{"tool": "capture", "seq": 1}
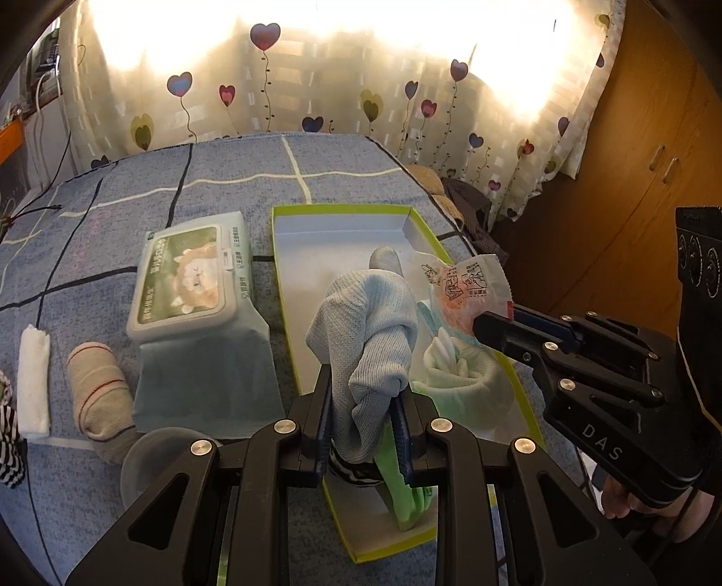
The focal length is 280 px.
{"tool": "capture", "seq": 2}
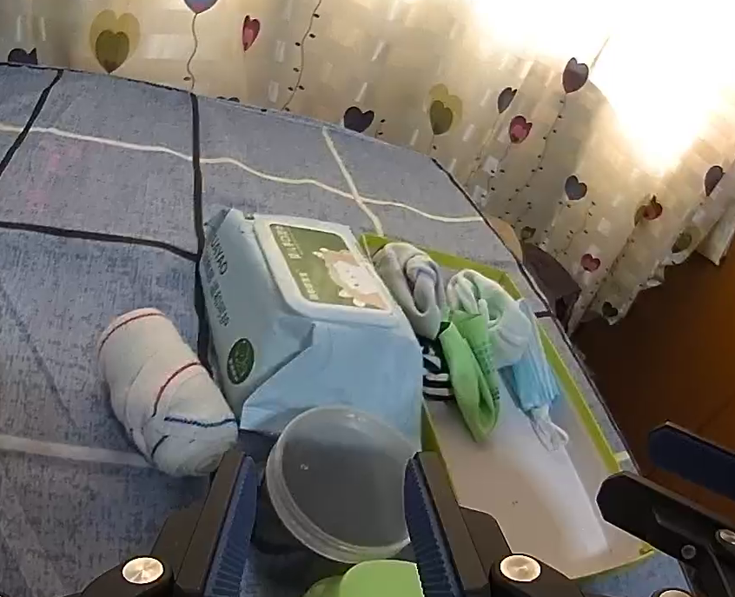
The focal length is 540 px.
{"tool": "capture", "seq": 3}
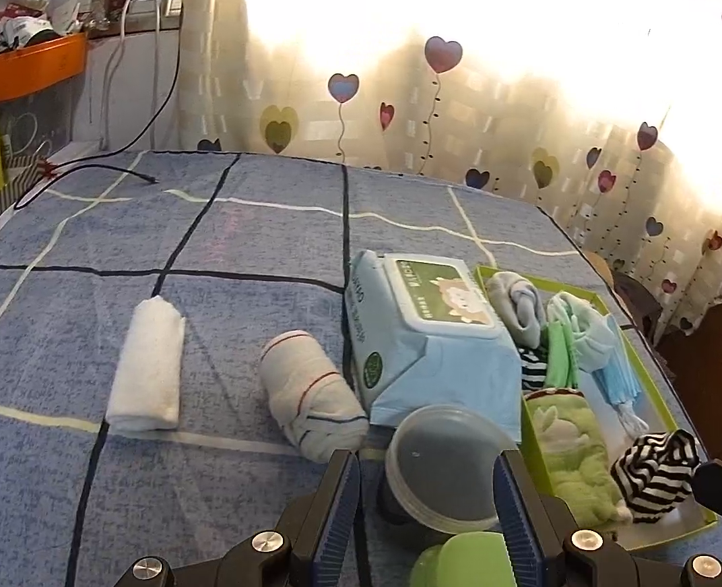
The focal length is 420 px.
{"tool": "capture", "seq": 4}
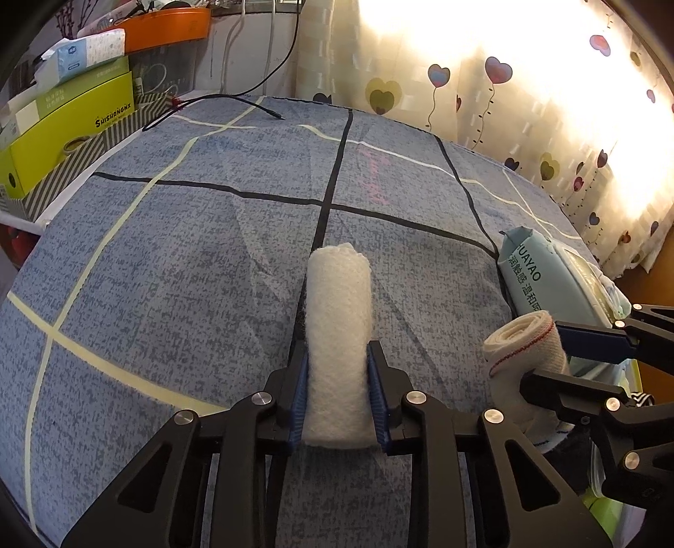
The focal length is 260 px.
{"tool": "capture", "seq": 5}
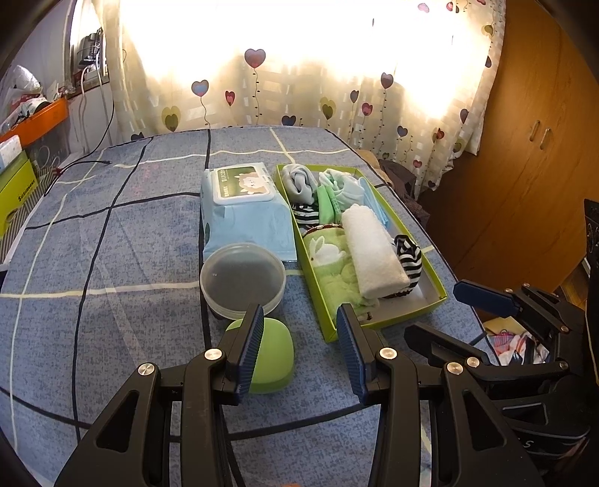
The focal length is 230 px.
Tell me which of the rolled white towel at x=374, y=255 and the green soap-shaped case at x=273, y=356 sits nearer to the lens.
green soap-shaped case
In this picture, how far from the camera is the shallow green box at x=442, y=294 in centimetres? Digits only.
22.9
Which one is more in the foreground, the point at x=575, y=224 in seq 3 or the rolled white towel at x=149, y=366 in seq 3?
rolled white towel at x=149, y=366 in seq 3
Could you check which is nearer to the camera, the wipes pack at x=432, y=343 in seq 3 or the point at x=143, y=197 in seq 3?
wipes pack at x=432, y=343 in seq 3
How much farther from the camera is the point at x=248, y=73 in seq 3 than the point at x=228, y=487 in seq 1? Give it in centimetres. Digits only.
49.3
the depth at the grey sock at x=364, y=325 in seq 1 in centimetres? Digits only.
10.5
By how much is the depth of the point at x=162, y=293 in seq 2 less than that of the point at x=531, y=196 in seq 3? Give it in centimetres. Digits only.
43.1
